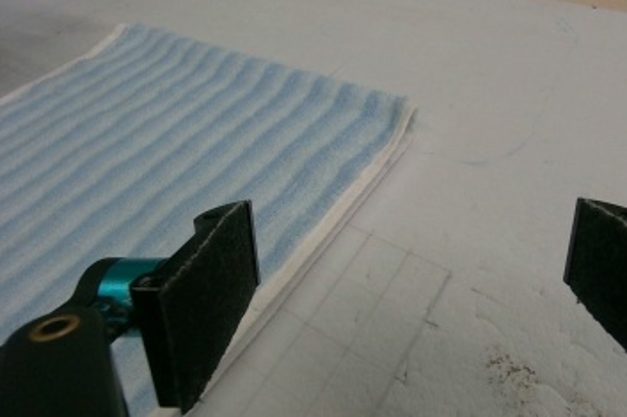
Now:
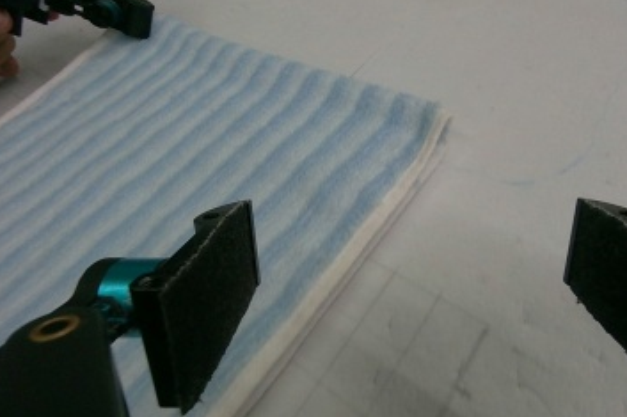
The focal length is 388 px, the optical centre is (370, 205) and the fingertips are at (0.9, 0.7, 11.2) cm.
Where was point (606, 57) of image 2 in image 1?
[543, 67]
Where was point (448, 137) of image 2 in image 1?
[414, 127]
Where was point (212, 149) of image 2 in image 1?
[201, 136]
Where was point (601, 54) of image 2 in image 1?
[539, 64]
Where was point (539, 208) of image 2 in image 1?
[491, 182]
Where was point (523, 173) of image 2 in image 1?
[477, 155]
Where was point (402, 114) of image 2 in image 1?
[376, 107]
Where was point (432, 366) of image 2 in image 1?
[405, 304]
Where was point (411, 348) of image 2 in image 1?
[386, 292]
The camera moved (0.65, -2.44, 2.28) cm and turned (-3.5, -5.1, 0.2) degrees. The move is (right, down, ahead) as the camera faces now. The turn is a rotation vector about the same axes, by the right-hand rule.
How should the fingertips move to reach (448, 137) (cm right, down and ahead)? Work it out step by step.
Same point in image 1: (414, 127)
Lens distortion: small
With the camera's turn undone = (414, 127) rotated by (3.5, 5.1, -0.2) degrees = (450, 100)
Parallax in y = 100 - 137 = -37 px
Pixels from centre = 100 - 205 = -105 px
Depth = (focal length · move down - pixels from centre · move ahead) / parallax = (388 · (-2.44) - (-105) · 2.28) / (-37) = (-946.72 - (-239.4)) / (-37) = -707.32 / (-37) = 19.1 cm
Right of the camera = (x - centre x) · depth / focal length = (448 - 370) · 19.1 / 388 = 3.8 cm
Down from the camera = (y - centre y) · depth / focal length = (137 - 205) · 19.1 / 388 = -3.3 cm
From the fingertips = (right, down, depth) - fingertips = (3.8, -3.3, 19.1) - (0.9, 0.7, 11.2) = (2.9, -4.0, 7.9) cm
Between the fingers? no
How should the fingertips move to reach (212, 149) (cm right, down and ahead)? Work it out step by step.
Same point in image 1: (201, 136)
Lens distortion: small
With the camera's turn undone = (201, 136) rotated by (3.5, 5.1, -0.2) degrees = (239, 115)
Parallax in y = 115 - 149 = -34 px
Pixels from centre = 115 - 205 = -90 px
Depth = (focal length · move down - pixels from centre · move ahead) / parallax = (388 · (-2.44) - (-90) · 2.28) / (-34) = (-946.72 - (-205.2)) / (-34) = -741.52 / (-34) = 21.8 cm
Right of the camera = (x - centre x) · depth / focal length = (212 - 370) · 21.8 / 388 = -8.9 cm
Down from the camera = (y - centre y) · depth / focal length = (149 - 205) · 21.8 / 388 = -3.1 cm
From the fingertips = (right, down, depth) - fingertips = (-8.9, -3.1, 21.8) - (0.9, 0.7, 11.2) = (-9.8, -3.8, 10.6) cm
Between the fingers? no
